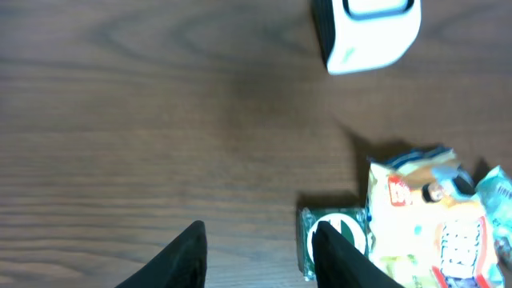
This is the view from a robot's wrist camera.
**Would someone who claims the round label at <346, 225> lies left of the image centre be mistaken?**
yes

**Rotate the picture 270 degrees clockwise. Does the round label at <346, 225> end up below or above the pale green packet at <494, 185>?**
below

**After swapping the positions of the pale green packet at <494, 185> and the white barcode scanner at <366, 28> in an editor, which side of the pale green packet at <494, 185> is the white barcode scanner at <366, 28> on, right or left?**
right

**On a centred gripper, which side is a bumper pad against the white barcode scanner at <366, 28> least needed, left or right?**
left

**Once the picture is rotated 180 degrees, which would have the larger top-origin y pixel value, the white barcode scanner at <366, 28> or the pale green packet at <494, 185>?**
the white barcode scanner

